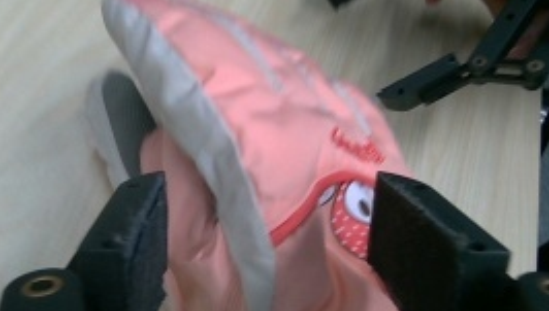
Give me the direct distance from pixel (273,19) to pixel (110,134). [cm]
It comes to 14.0 cm.

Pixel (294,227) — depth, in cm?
10.2 cm.

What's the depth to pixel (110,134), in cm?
The depth is 17.4 cm.

